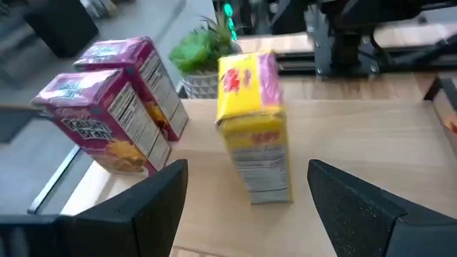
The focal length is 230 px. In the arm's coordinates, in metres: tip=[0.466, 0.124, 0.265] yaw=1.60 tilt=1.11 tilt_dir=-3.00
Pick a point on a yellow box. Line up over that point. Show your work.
Yellow box: at (254, 128)
Where the gripper would land: (275, 249)
Error right in the picture ≈ 0.003 m
Error up in the picture ≈ 0.030 m
Picture right, in the arm's axes = (cos(yaw), sin(yaw)) = (cos(1.60), sin(1.60)) = (-0.029, 1.000)
Picture up, in the arm's axes = (-sin(yaw), cos(yaw)) = (-1.000, -0.029)
Move = error right × picture right + error up × picture up = 0.003 × (-0.029, 1.000) + 0.030 × (-1.000, -0.029) = (-0.030, 0.002) m
Target = tip + move = (0.466, 0.124) + (-0.030, 0.002) = (0.436, 0.126) m
Distance to move = √((-0.030)² + 0.002²) = 0.030 m
Already lined up (within 0.02 m)? 0.030 ≥ 0.02, so no
